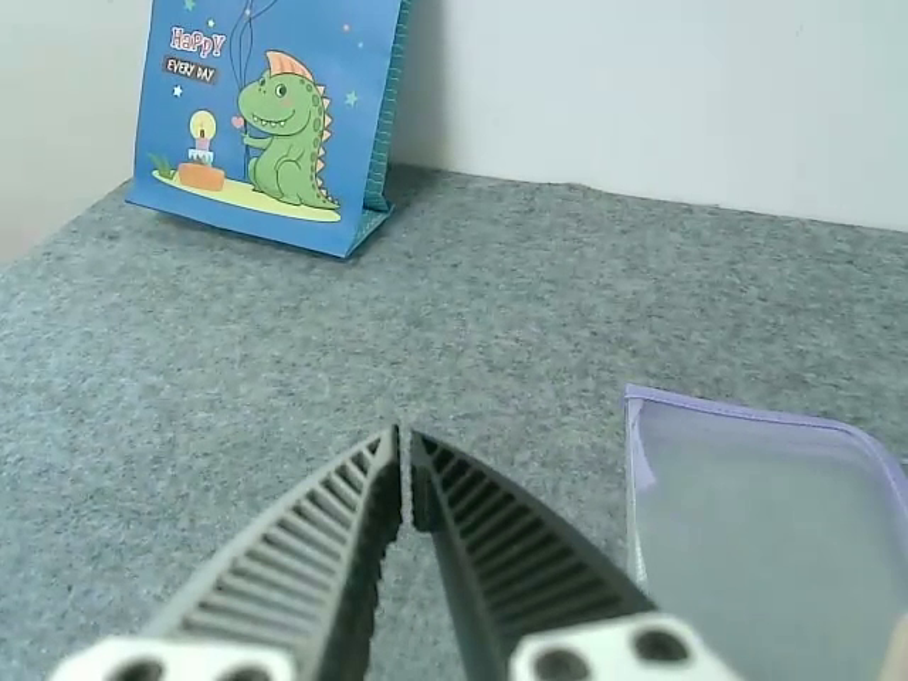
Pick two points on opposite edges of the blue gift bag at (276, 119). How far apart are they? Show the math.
True size ≈ 19.1 cm
Edge pixels: (139, 107), (392, 130)
Size in the image = √((392 - 139)² + (130 - 107)²) = 254 px
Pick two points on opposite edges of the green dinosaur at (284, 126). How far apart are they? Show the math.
True size ≈ 10.2 cm
Edge pixels: (278, 52), (292, 203)
Size in the image = √((292 - 278)² + (203 - 52)²) = 152 px
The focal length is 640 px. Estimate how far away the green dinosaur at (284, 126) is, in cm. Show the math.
Distance = focal length · true size / size in the image = 640 · 10.2 / 152 = 42.9 cm
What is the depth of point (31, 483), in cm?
32.9
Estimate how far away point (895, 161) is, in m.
0.43
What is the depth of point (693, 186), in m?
0.49
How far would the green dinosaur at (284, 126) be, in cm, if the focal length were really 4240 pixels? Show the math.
Distance = focal length · true size / size in the image = 4240 · 10.2 / 152 = 284.5 cm
